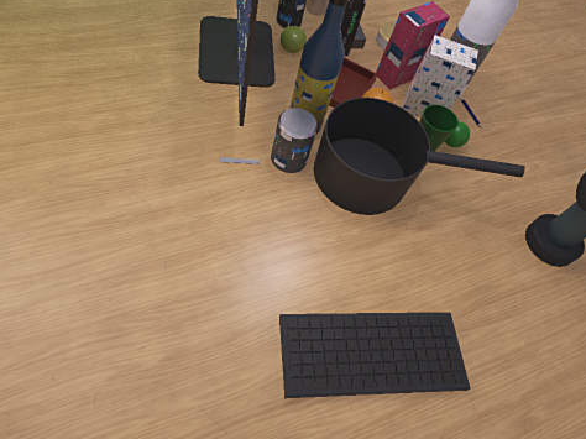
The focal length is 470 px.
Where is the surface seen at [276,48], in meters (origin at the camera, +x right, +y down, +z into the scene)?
(-0.039, -0.404, 1.120)

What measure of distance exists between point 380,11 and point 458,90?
414mm

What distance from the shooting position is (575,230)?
85.6 centimetres

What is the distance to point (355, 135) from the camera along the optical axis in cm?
99.7

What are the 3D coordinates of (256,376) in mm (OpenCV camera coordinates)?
(-55, 241, 710)

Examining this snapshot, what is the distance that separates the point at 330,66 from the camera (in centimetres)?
83.8

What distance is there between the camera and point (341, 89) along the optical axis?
3.543 ft

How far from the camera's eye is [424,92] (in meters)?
1.02

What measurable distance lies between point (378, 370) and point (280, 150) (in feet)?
1.40

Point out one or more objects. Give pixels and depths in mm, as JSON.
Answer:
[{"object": "keyboard", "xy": [370, 354], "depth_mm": 746}, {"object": "bottle", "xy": [322, 59], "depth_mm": 829}, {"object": "can", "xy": [293, 140], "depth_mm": 845}]

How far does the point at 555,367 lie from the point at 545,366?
0.060 ft

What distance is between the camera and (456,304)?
0.84 m

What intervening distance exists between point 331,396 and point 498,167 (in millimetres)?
496

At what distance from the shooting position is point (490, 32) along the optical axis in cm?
97.7

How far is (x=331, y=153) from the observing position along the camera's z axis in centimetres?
83.1
